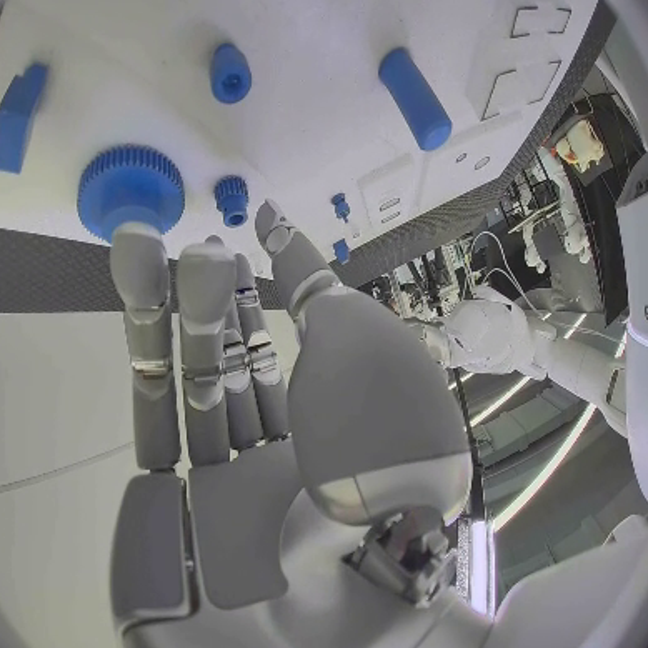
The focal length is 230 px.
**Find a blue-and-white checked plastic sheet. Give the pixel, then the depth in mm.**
I can't find the blue-and-white checked plastic sheet in this picture.

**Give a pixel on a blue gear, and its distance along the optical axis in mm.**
[132, 190], 75mm

